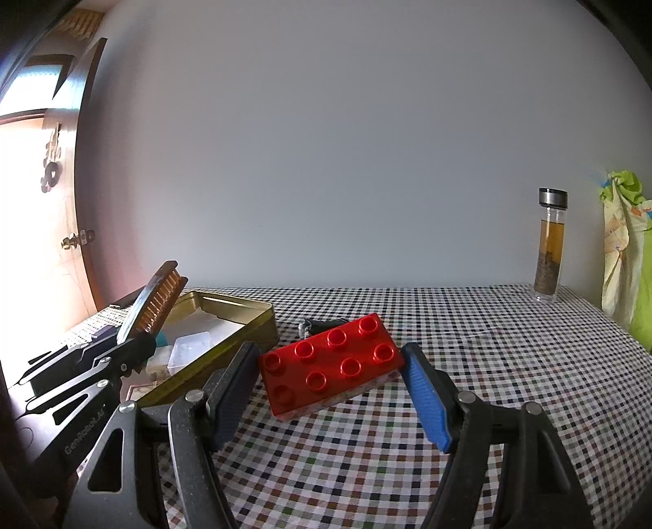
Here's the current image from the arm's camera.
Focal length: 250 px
depth to the red eight-stud brick seen at (330, 360)	104 mm
the comb seen at (157, 303) ↔ the red eight-stud brick seen at (330, 360) distance	199 mm
camera-nearest of point (308, 67) and the comb seen at (157, 303)	The comb seen at (157, 303)
depth diff point (344, 116) - point (506, 314)	79 mm
